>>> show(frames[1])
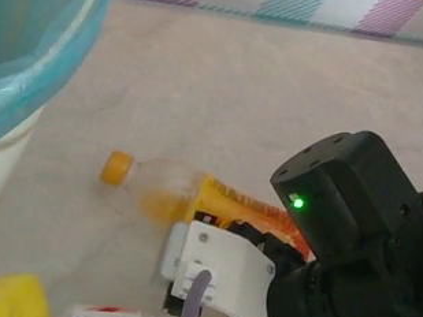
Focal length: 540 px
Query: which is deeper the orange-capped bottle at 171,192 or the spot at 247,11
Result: the spot at 247,11
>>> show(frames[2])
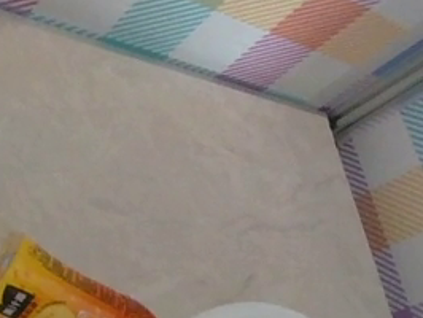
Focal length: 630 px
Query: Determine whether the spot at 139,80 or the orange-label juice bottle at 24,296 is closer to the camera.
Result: the orange-label juice bottle at 24,296
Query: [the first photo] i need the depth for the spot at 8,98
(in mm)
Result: approximately 194 mm
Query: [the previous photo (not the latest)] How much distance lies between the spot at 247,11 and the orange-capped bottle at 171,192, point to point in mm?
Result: approximately 337 mm
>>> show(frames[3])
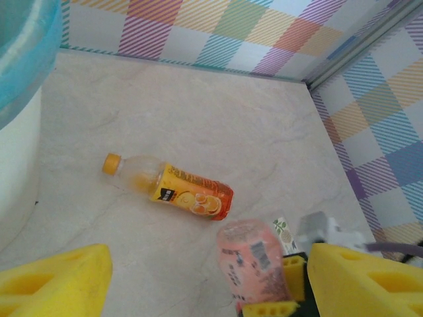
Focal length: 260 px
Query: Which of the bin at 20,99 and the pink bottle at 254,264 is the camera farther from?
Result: the pink bottle
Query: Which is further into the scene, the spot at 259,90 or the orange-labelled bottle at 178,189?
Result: the spot at 259,90
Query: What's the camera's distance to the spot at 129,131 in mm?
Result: approximately 448 mm
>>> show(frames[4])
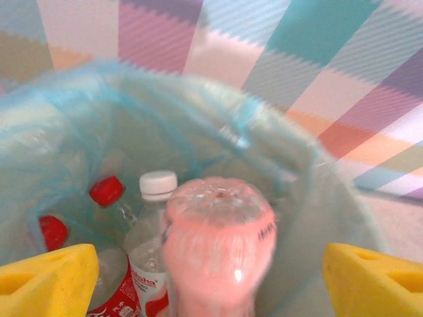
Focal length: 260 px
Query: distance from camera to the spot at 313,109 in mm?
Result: approximately 409 mm
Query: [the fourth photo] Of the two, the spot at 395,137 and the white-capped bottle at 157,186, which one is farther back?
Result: the spot at 395,137
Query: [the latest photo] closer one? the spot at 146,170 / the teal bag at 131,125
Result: the teal bag at 131,125
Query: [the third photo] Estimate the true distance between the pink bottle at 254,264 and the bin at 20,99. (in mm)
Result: approximately 237 mm
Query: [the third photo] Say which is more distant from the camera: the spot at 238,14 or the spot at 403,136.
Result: the spot at 403,136
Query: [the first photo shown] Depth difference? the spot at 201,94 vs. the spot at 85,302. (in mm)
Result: approximately 143 mm
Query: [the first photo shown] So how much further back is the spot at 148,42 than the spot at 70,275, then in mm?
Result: approximately 141 mm
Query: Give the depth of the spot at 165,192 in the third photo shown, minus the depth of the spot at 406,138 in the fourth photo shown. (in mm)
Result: -83 mm
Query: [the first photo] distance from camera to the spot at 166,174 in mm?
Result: approximately 492 mm
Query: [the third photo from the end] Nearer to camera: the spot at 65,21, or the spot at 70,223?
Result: the spot at 70,223
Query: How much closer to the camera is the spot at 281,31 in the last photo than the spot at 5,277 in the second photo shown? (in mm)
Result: 97 mm
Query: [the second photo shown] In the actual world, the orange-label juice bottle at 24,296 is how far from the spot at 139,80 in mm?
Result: approximately 321 mm
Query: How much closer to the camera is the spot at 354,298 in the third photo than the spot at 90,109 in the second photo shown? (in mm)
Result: 536 mm
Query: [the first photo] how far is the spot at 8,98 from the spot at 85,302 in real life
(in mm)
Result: approximately 312 mm
